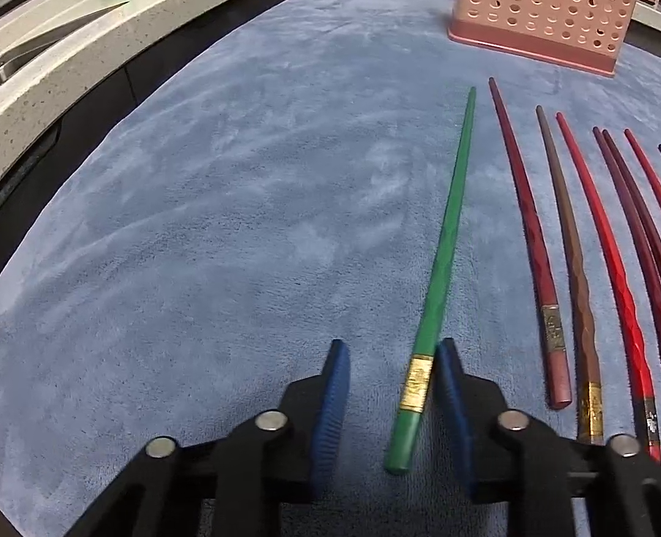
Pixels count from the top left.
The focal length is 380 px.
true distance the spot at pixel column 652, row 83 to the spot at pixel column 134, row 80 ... 0.579 m
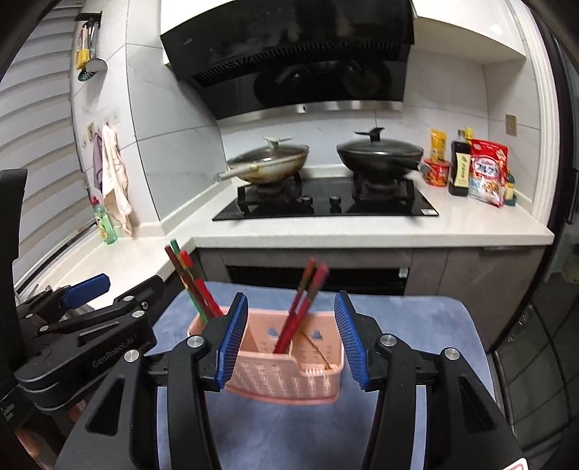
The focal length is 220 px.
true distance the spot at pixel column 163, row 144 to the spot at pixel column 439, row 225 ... 0.959 m
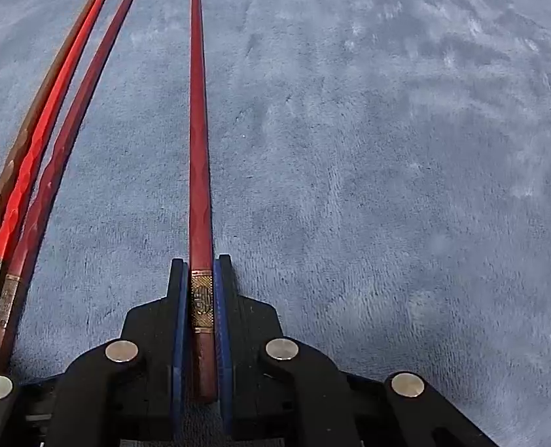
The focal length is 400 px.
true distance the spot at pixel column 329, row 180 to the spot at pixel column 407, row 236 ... 0.034 m
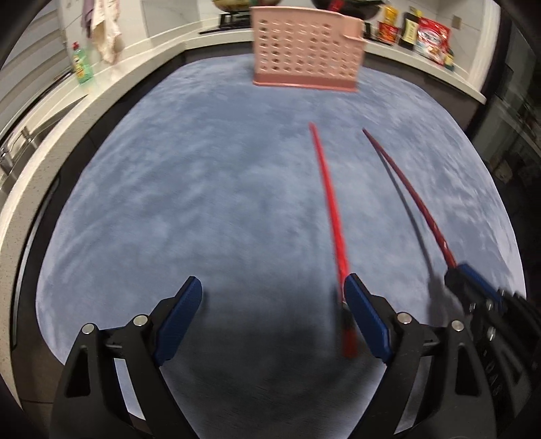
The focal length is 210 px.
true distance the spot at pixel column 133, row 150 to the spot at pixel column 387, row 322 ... 0.299 m
